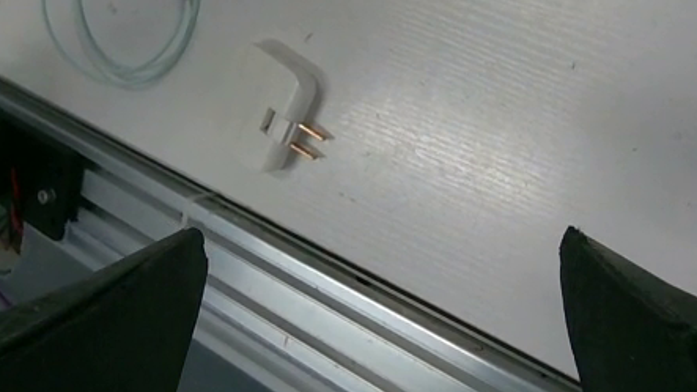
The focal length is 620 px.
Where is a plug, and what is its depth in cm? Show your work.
Position in the image: (279, 82)
Edges: (243, 109), (317, 98)
Span in pixels = √((317 - 243)² + (109 - 98)²) = 75 px
Physical span ≈ 4.4 cm
Distance from the camera = focal length × physical span / span in pixels = 620 × 4.4 / 75 = 36.4 cm
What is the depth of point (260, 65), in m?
0.341
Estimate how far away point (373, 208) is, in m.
0.334
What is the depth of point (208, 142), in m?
0.387
